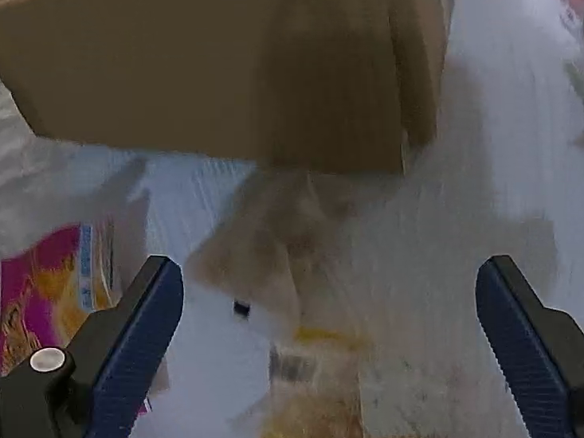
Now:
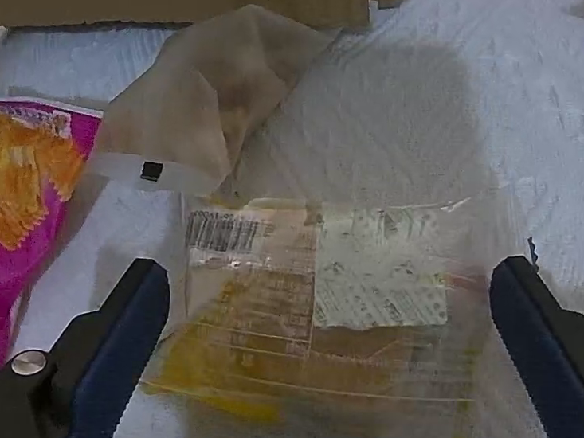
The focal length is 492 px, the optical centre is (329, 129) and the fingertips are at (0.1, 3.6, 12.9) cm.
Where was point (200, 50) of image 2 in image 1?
[270, 209]
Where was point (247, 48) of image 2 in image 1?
[306, 201]
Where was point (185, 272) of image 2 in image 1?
[270, 392]
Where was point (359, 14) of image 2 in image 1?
[394, 165]
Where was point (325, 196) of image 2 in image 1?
[369, 318]
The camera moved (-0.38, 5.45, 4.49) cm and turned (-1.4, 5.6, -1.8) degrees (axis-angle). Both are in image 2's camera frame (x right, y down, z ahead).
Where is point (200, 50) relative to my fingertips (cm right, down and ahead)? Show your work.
Match in image 1: (270, 209)
Lens distortion: small
Without the rotation = (270, 209) rotated by (1.4, -5.6, 1.8) degrees = (218, 195)
Shift in y = 195 - 50 = 145 px
Pixels from centre = 195 - 129 = 66 px
Depth = (focal length * move down - pixels from centre * move ahead) / shift = (492 * 5.45 - 66 * 4.49) / 145 = (2681.4 - 296.34) / 145 = 2385.06 / 145 = 16.4 cm
Right of the camera ≈ -4.5 cm
Down from the camera ≈ -2.7 cm
Offset = (right, down, depth) - fingertips = (-4.5, -2.7, 16.4) - (0.1, 3.6, 12.9) = (-4.6, -6.3, 3.5) cm
Is that point where the fingertips would close? no
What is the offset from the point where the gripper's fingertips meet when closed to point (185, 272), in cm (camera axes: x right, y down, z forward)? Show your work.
Match in image 1: (270, 392)
Lens distortion: too large to triangulate
Depth ≈ 11.1 cm
Right of the camera ≈ -3.5 cm
Down from the camera ≈ 3.4 cm
Offset = (right, down, depth) - fingertips = (-3.5, 3.4, 11.1) - (0.1, 3.6, 12.9) = (-3.6, -0.2, -1.8) cm
Is that point where the fingertips would close? maybe
